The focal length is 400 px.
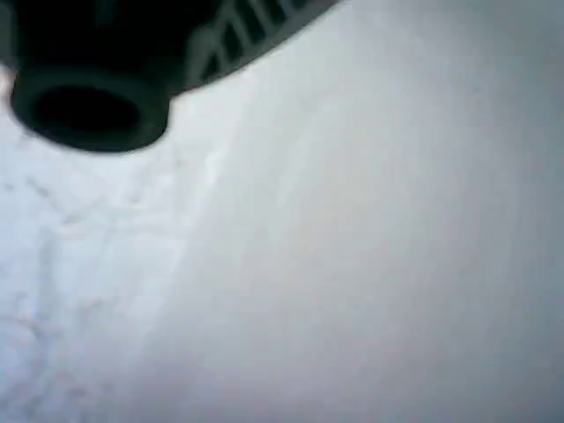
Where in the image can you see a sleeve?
[88,111]

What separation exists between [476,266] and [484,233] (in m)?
0.020

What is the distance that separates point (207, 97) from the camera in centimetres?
18.7

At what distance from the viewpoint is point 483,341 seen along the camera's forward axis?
23.6 cm

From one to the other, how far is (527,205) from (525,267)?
0.037m

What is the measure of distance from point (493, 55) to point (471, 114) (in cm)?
2.6

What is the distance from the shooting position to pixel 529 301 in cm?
22.5

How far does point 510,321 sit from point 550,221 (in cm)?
6.3

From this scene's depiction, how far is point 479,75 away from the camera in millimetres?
180

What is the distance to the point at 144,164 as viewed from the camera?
20.0 cm

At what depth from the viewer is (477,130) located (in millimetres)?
190

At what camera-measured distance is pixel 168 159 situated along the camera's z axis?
0.198 meters

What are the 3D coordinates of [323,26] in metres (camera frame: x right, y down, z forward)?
(0.014, -0.081, 0.174)

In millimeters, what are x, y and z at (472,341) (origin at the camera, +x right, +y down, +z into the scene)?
(107, 77, 236)

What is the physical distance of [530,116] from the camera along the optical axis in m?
0.187
